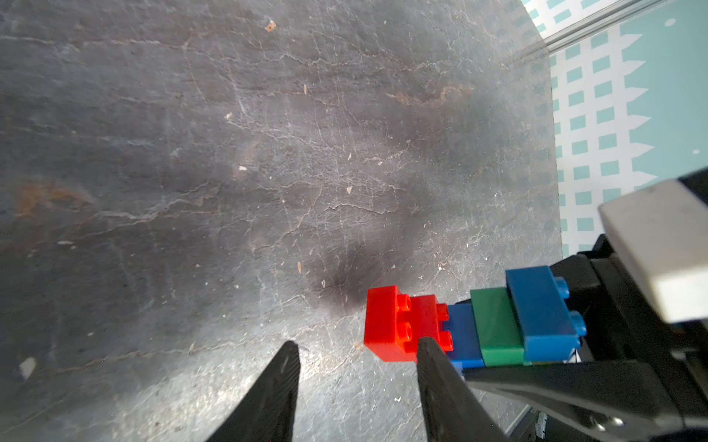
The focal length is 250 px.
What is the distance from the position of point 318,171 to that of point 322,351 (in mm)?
116

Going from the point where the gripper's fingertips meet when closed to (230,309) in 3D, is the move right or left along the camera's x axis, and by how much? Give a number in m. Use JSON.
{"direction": "left", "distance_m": 0.068}

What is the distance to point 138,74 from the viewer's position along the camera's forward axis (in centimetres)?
11.6

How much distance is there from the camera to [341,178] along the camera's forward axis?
18.7 centimetres

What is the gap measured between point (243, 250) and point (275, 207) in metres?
0.030

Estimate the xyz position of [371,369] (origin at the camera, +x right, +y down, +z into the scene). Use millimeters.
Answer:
(13, 113, 193)

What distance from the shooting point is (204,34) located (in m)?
0.135

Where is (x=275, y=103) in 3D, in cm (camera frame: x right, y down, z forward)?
(-5.1, -6.7, 15.8)

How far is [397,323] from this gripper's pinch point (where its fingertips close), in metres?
0.051

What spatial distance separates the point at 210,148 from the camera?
0.133 metres

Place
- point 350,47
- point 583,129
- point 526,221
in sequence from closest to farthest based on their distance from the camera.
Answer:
1. point 350,47
2. point 526,221
3. point 583,129

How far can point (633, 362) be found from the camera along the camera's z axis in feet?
0.380

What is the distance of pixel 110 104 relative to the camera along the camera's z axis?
10.9 centimetres

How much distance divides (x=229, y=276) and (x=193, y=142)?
0.069 meters

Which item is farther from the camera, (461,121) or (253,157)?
(461,121)

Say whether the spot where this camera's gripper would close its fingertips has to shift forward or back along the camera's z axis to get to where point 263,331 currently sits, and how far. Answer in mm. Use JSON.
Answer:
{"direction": "forward", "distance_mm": 48}

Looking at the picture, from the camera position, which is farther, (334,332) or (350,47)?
(350,47)

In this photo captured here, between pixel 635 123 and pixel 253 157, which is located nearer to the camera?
pixel 253 157

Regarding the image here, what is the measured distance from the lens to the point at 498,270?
0.355 meters

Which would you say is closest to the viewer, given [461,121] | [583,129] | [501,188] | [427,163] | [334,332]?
[334,332]

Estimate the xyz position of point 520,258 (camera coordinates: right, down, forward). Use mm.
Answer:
(274, 67, 412)

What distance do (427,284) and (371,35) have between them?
8.78 inches

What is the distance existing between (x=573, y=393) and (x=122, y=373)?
0.208m

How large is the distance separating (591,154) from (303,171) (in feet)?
2.492

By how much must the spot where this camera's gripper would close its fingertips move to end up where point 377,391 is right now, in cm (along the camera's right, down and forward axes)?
(1.7, 8.0, 10.0)

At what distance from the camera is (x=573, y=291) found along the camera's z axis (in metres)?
0.139

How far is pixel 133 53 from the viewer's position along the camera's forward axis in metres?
0.115
